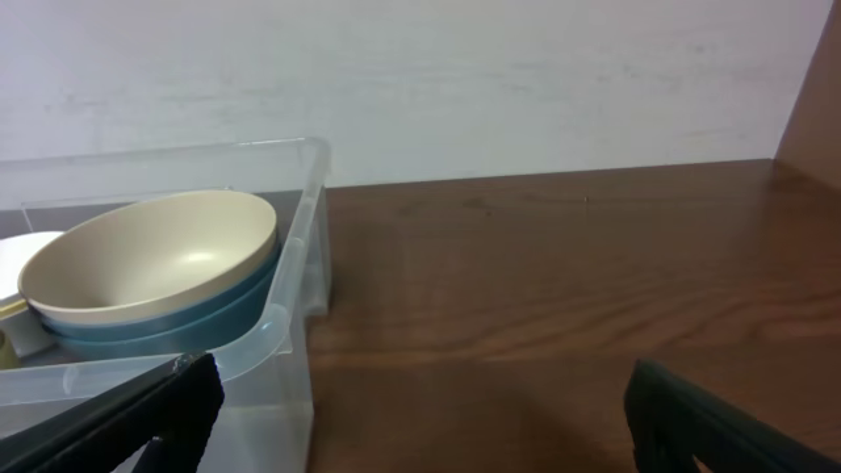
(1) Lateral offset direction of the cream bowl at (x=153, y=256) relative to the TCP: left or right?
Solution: left
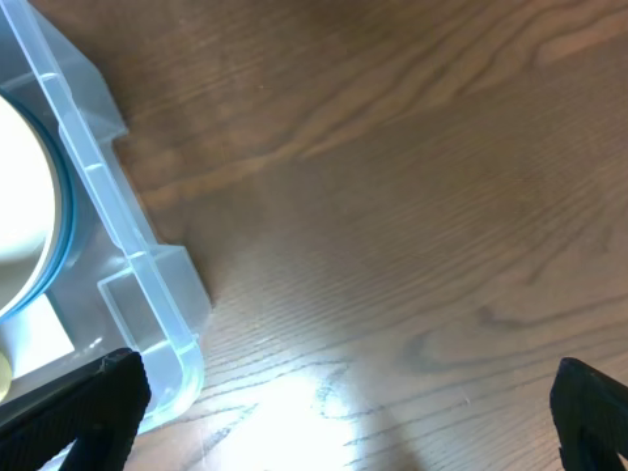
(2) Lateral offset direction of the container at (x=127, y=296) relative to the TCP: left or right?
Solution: left
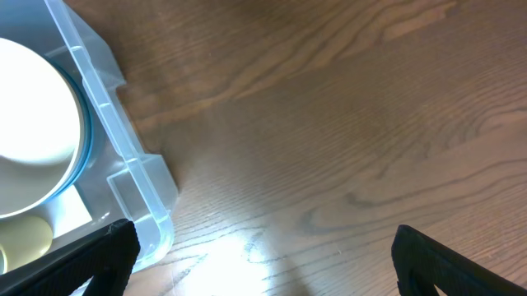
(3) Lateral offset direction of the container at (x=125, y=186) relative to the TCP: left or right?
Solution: left
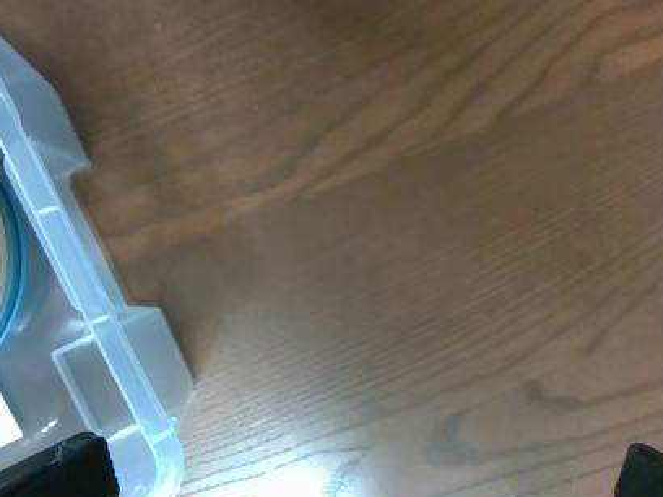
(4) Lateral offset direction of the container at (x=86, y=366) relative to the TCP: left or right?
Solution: left
